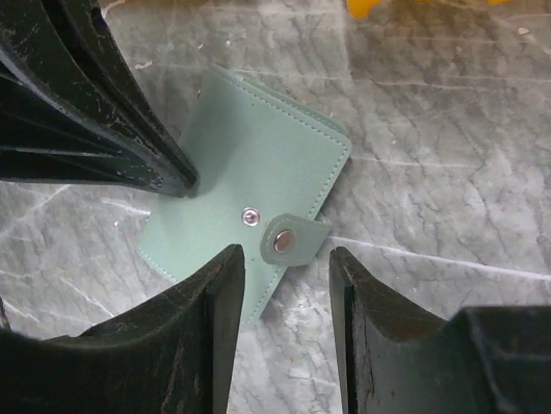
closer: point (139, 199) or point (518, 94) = point (518, 94)
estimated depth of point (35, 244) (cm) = 26.3
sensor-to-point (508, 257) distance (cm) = 16.8
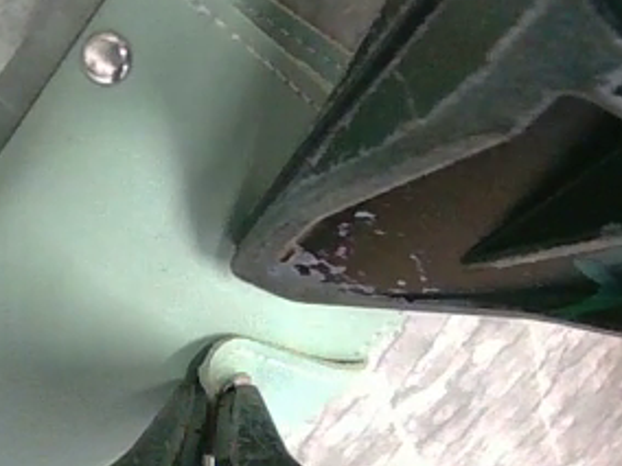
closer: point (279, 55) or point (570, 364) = point (279, 55)
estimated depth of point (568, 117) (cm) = 8.2
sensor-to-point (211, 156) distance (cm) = 12.8
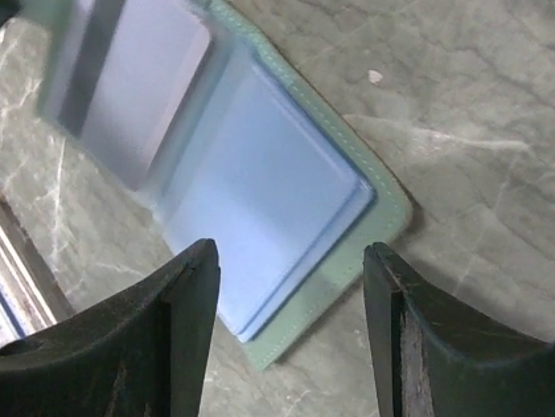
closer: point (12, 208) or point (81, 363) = point (81, 363)
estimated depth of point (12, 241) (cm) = 38.6
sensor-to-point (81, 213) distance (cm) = 29.4
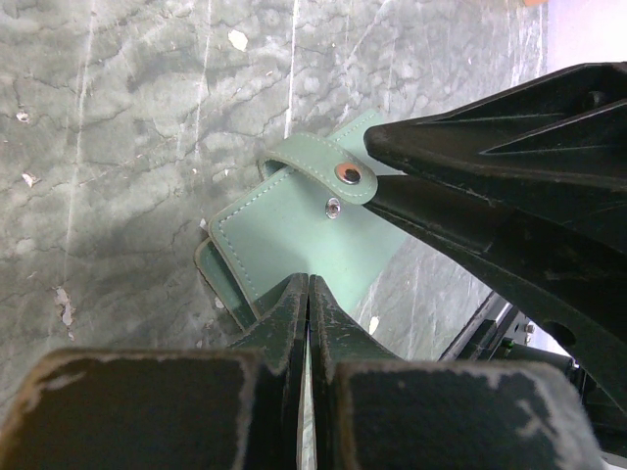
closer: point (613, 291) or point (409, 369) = point (409, 369)
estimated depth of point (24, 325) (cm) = 9.8
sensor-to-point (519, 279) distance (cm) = 11.4
